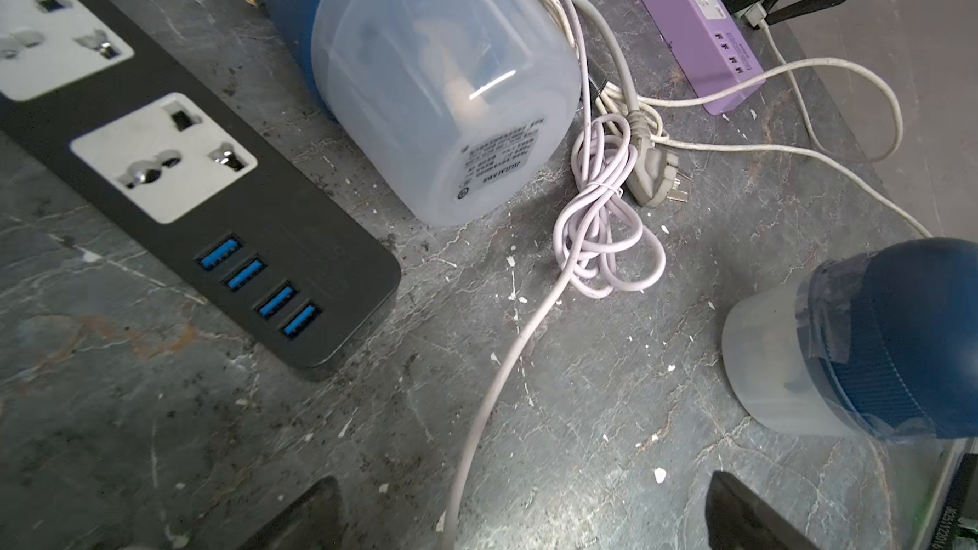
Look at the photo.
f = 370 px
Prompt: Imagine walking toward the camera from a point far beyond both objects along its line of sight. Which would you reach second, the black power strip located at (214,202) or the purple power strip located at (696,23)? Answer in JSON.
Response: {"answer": "the black power strip"}

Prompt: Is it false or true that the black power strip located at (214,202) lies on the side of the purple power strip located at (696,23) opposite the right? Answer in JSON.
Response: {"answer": "true"}

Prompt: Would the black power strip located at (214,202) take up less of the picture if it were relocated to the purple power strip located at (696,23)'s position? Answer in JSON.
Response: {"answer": "yes"}

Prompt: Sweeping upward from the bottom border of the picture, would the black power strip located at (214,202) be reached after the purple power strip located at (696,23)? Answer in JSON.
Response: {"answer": "no"}

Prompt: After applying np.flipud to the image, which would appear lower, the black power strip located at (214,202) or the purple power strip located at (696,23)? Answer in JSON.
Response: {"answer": "the purple power strip"}

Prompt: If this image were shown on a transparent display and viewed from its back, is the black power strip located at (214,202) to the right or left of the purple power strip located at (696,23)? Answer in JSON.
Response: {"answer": "right"}

